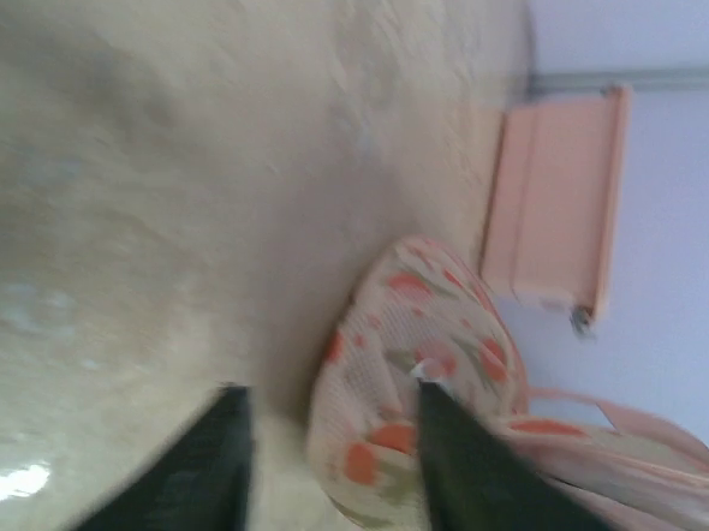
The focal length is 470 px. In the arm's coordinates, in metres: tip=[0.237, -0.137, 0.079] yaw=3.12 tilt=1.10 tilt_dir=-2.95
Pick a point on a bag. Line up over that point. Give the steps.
Bag: at (365, 371)
Where the gripper would land: (102, 340)
Gap right in the image ≈ 0.112 m
Gap up in the image ≈ -0.061 m
Image right, in the arm's axes = (cos(yaw), sin(yaw)) = (cos(3.12), sin(3.12)) = (-1.000, 0.022)
Image up, in the arm's axes = (-sin(yaw), cos(yaw)) = (-0.022, -1.000)
Move = gap right × image right + gap up × image up = 0.112 × (-1.000, 0.022) + (-0.061) × (-0.022, -1.000) = (-0.111, 0.063) m
Target = tip + move = (0.237, -0.137) + (-0.111, 0.063) = (0.126, -0.074) m
Length of the move = √((-0.111)² + 0.063²) = 0.128 m
Already lined up (within 0.02 m)? 0.128 ≥ 0.02, so no
